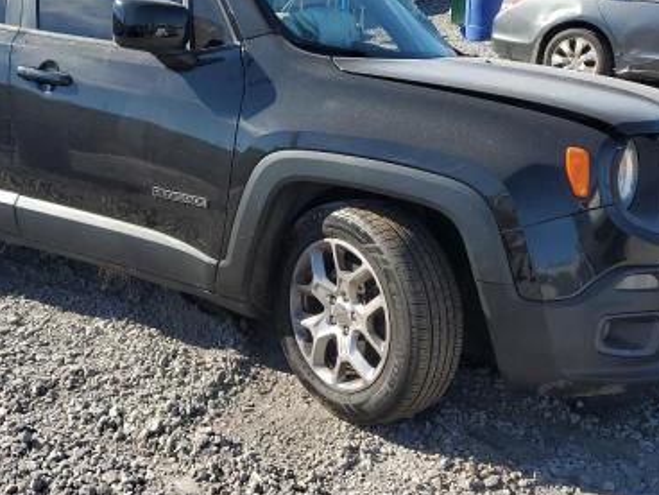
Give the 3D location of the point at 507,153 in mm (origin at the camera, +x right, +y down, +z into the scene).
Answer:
(567, -302, 2923)

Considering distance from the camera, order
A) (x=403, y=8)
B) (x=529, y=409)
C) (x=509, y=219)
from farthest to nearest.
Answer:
(x=403, y=8)
(x=529, y=409)
(x=509, y=219)

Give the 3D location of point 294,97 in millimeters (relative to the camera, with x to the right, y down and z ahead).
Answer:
(-125, -536, 3219)

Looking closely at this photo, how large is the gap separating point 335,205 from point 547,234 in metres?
0.74

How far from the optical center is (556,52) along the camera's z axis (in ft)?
32.2

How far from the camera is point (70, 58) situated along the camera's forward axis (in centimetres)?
364

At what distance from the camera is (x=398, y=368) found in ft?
10.2

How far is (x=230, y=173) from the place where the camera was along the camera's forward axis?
3.30 m

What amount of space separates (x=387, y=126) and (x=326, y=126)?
0.72 ft

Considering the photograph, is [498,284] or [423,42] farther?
[423,42]

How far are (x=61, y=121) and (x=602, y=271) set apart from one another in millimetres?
2176

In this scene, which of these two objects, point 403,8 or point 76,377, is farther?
point 403,8

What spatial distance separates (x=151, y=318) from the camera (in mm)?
4109

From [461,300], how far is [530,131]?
63cm

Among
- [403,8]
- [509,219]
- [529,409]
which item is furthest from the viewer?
[403,8]

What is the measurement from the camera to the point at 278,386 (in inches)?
142

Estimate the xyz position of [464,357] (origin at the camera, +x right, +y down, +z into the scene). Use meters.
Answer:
(0.54, 0.44, 3.74)

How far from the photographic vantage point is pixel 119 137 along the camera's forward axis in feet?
11.5

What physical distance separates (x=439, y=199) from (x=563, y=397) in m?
0.92

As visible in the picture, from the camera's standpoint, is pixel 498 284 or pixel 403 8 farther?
pixel 403 8

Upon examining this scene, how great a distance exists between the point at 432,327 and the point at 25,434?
4.79 ft

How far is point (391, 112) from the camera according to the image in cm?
308

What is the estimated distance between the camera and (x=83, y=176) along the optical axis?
3.66 meters
